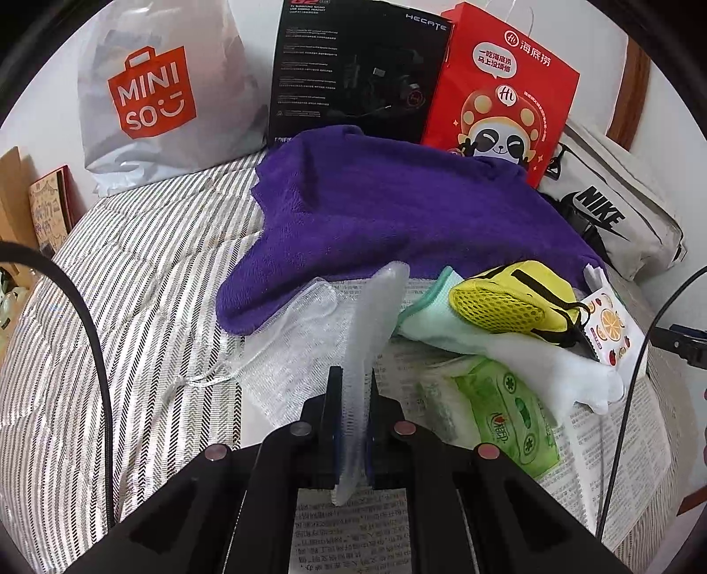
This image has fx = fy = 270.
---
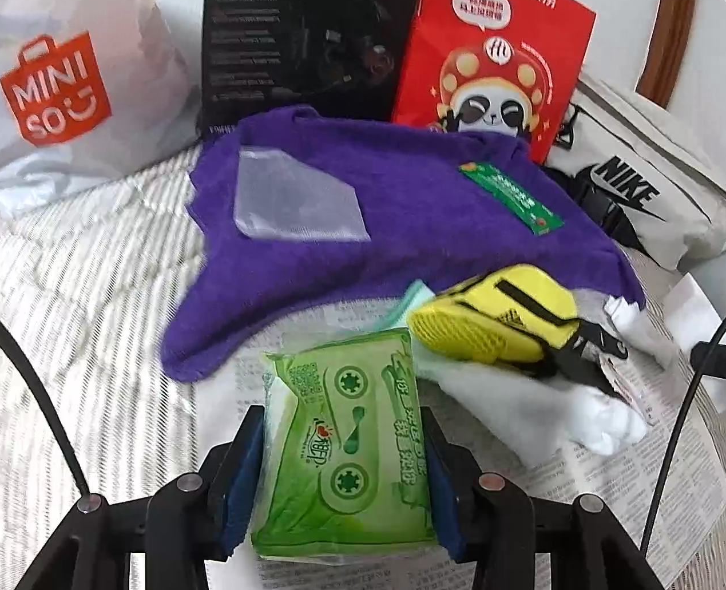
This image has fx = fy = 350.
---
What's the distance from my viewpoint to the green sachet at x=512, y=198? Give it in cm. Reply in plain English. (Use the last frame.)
Looks like 34.0 cm.
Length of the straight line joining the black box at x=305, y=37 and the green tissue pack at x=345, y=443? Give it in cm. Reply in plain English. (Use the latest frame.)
35.7 cm
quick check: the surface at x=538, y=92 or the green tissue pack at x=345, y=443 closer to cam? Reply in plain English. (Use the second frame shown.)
I'd say the green tissue pack at x=345, y=443.
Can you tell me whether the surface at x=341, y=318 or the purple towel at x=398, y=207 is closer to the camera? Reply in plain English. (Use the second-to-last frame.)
The surface at x=341, y=318 is closest.
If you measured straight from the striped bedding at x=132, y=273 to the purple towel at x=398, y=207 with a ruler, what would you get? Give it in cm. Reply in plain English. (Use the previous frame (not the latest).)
My estimate is 23.3 cm.
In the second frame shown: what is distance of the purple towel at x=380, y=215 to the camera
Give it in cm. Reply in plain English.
I'd estimate 27.1 cm.
